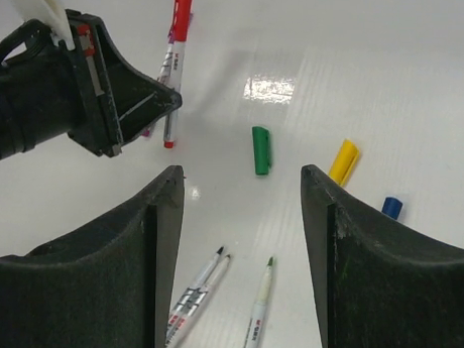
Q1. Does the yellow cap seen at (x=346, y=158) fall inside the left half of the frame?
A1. No

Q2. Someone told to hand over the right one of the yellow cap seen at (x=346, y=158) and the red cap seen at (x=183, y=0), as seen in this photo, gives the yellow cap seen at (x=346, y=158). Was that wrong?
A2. No

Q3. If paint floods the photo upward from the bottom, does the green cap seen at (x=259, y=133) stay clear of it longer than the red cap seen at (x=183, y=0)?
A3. No

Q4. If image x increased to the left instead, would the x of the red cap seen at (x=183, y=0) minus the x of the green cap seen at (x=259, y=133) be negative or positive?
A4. Positive

